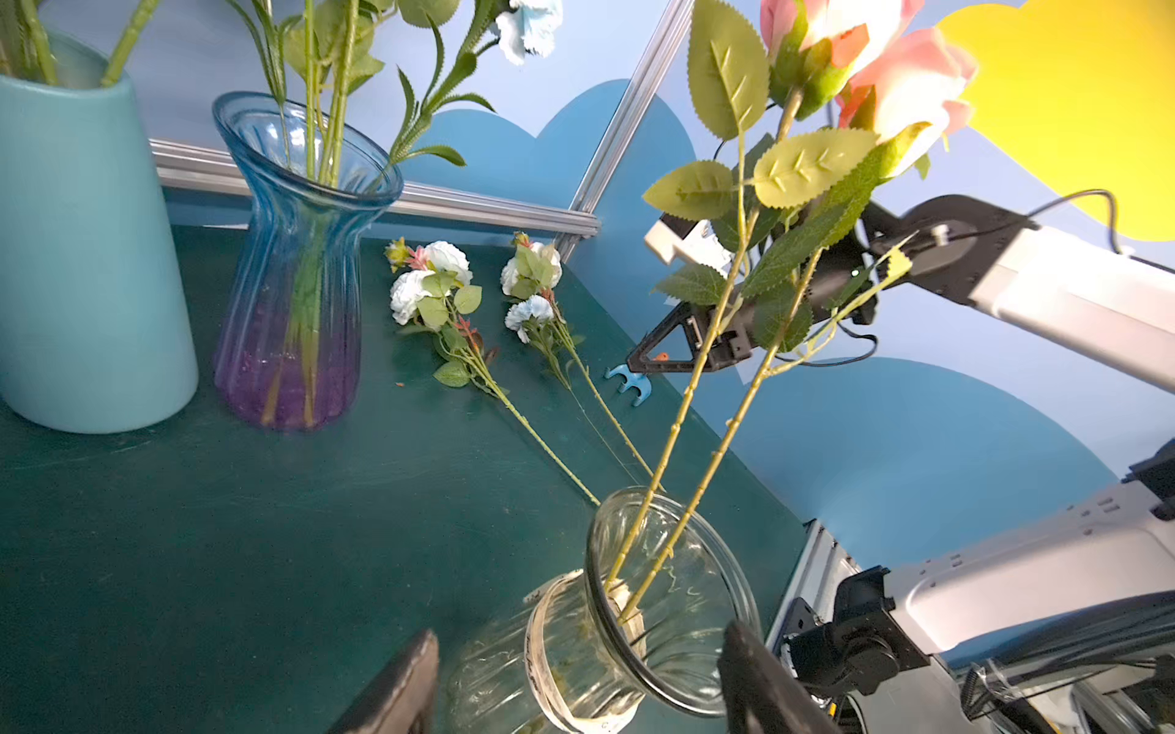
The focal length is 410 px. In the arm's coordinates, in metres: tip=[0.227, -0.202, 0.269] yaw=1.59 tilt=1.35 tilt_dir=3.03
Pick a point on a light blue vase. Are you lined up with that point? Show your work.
Light blue vase: at (95, 332)
Going straight down, the gripper lands: below the picture
Offset right in the picture ≈ -0.227 m
Offset up in the picture ≈ 0.160 m
Picture right, in the arm's axes = (cos(yaw), sin(yaw)) = (cos(1.59), sin(1.59)) = (-0.019, 1.000)
Picture up, in the arm's axes = (-sin(yaw), cos(yaw)) = (-1.000, -0.019)
Move = offset right × picture right + offset up × picture up = -0.227 × (-0.019, 1.000) + 0.160 × (-1.000, -0.019) = (-0.156, -0.230) m
Goal = tip + move = (0.227, -0.202) + (-0.156, -0.230) = (0.071, -0.432) m
Distance to move = √((-0.156)² + (-0.230)²) = 0.278 m
Lined up (within 0.02 m)? 0.278 ≥ 0.02, so no
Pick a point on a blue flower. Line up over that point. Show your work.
Blue flower: at (524, 29)
Going straight down, the gripper lands: below the picture
Offset right in the picture ≈ -0.072 m
Offset up in the picture ≈ 0.281 m
Picture right, in the arm's axes = (cos(yaw), sin(yaw)) = (cos(1.59), sin(1.59)) = (-0.019, 1.000)
Picture up, in the arm's axes = (-sin(yaw), cos(yaw)) = (-1.000, -0.019)
Move = offset right × picture right + offset up × picture up = -0.072 × (-0.019, 1.000) + 0.281 × (-1.000, -0.019) = (-0.280, -0.077) m
Goal = tip + move = (0.227, -0.202) + (-0.280, -0.077) = (-0.053, -0.279) m
Distance to move = √((-0.280)² + (-0.077)²) = 0.290 m
Lined up already (within 0.02 m)? 0.290 ≥ 0.02, so no
